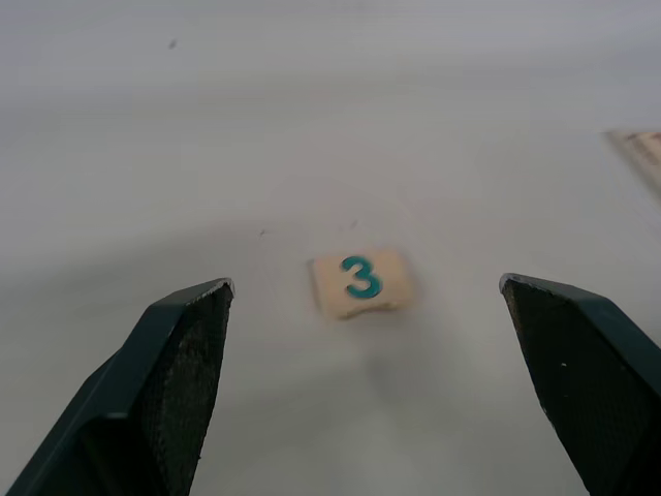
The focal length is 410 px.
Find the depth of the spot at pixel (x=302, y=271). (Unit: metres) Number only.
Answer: 0.161
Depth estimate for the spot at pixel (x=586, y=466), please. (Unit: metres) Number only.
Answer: 0.071
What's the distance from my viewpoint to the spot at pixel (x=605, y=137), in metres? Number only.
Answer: 0.246
